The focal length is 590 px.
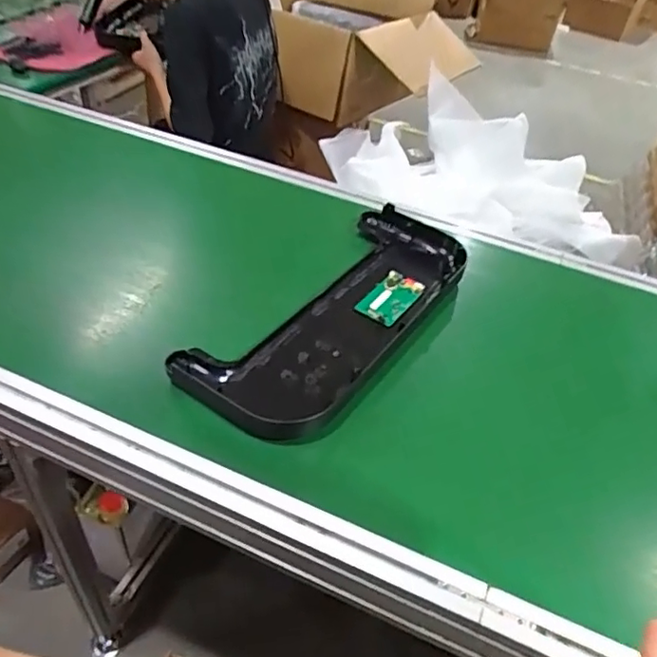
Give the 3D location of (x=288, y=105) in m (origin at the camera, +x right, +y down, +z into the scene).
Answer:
(-0.122, -0.675, 1.780)

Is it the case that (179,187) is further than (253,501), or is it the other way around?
(179,187)

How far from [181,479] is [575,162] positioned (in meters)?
1.27

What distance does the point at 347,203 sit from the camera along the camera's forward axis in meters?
1.12

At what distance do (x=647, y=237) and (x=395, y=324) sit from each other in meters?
1.26

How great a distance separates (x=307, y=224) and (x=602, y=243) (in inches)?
30.78

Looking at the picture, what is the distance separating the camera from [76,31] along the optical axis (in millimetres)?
1544

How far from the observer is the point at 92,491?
3.834 feet

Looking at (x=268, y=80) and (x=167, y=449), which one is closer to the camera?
(x=167, y=449)

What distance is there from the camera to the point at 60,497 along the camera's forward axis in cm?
78.2

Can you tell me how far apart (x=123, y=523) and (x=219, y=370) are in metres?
0.62

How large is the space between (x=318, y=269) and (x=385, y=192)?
31.2cm

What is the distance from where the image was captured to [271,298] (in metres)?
1.42

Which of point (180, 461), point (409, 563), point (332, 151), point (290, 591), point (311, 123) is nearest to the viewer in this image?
point (409, 563)

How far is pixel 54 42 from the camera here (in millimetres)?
1411

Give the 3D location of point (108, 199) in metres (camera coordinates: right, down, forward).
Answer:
(-0.512, -0.300, 1.368)

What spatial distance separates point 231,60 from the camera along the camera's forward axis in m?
1.38

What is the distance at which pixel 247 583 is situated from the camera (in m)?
1.24

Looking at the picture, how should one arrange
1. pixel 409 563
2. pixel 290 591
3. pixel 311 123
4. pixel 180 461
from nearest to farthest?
pixel 409 563 → pixel 180 461 → pixel 290 591 → pixel 311 123

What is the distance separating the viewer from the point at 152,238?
1381 millimetres

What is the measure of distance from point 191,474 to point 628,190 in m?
1.90

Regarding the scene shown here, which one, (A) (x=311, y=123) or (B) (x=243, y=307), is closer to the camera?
(B) (x=243, y=307)

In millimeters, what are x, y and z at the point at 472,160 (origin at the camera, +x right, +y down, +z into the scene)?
(368, -429, 1503)
